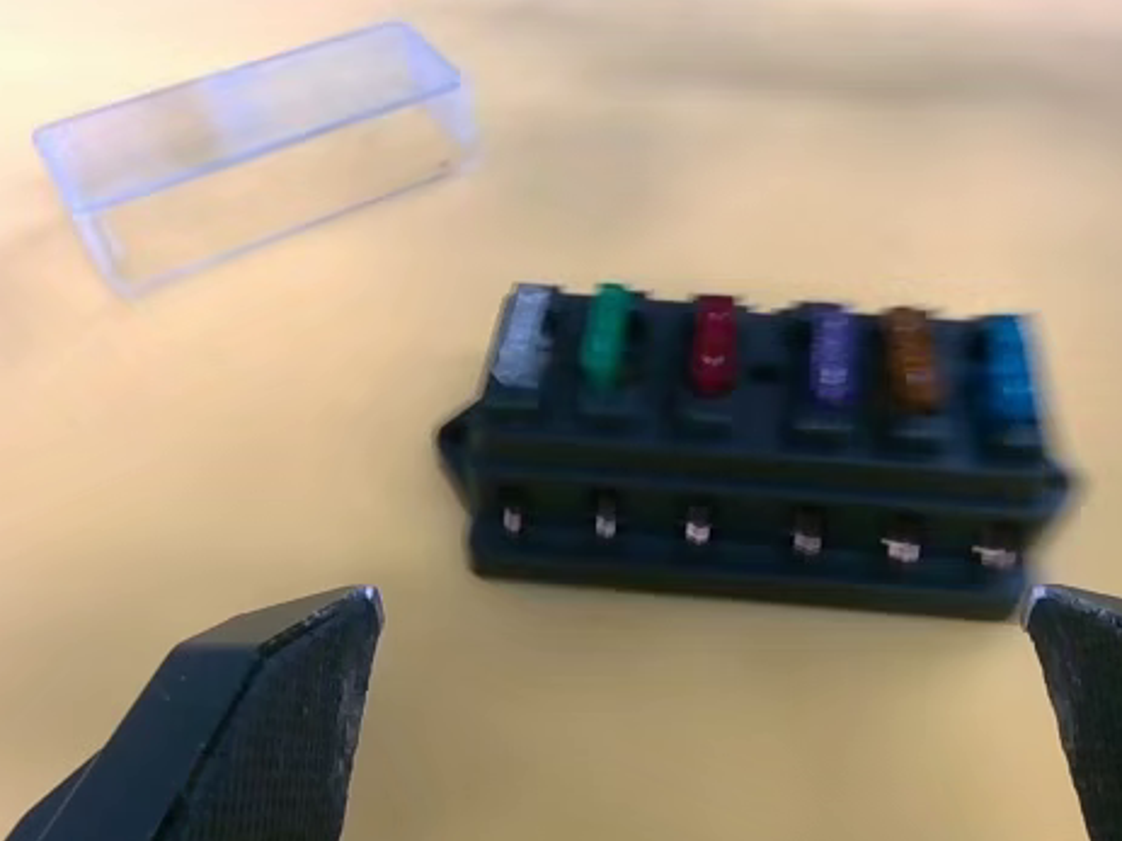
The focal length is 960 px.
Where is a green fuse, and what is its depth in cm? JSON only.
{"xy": [602, 352], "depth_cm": 15.2}
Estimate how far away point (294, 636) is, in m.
0.081
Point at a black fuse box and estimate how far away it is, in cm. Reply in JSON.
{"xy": [822, 454], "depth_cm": 14.6}
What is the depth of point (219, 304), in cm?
20.7
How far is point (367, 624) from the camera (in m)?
0.099
